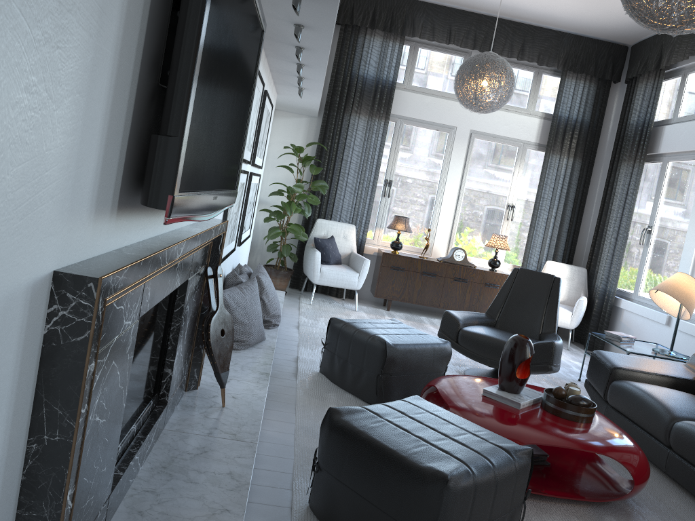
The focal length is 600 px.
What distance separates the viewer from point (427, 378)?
3533 millimetres

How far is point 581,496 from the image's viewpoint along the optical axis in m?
2.62

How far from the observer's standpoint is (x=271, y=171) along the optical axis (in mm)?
6571

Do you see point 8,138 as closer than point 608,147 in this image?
Yes

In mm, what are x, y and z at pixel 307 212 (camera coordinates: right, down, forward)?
(-392, -235, 5943)

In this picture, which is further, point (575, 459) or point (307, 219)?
point (307, 219)

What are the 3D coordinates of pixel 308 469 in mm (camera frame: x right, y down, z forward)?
(-159, 951, 2448)

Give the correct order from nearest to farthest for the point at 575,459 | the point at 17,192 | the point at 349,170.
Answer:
the point at 17,192 → the point at 575,459 → the point at 349,170

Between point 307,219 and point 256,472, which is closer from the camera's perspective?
point 256,472

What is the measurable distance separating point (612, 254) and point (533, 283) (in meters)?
2.04

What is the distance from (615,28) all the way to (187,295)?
5.68 meters

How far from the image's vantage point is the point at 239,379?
9.58ft

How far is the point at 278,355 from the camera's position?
399 centimetres

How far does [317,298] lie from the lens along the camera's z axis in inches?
247

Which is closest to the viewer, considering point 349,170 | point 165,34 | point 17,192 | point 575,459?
point 17,192

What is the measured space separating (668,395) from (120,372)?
3027 mm

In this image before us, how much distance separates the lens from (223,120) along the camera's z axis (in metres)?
1.76

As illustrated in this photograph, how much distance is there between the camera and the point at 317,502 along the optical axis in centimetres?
209

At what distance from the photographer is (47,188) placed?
0.92 metres

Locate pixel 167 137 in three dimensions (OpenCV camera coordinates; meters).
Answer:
(-0.37, -0.21, 1.25)

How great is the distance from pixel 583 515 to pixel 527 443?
0.38 m

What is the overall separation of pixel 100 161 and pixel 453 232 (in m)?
5.87

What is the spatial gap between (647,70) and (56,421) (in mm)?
6470
